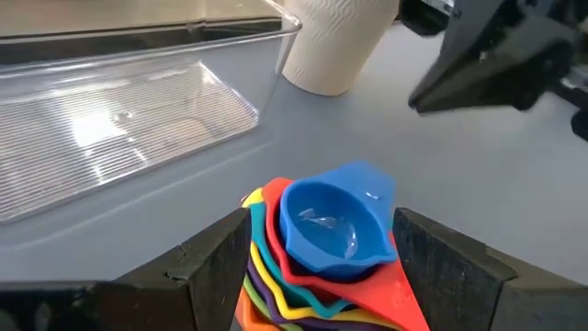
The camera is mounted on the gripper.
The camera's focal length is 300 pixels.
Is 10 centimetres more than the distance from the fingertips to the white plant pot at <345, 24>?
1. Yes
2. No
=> 2. No
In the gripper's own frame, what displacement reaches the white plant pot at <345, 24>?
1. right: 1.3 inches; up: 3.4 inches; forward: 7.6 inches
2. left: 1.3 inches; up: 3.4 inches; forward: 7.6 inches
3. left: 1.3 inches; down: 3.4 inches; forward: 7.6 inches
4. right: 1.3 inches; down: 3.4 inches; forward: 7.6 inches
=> 1. right: 1.3 inches; up: 3.4 inches; forward: 7.6 inches
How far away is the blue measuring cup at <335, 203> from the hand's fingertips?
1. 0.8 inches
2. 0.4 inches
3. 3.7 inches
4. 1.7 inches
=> 4. 1.7 inches
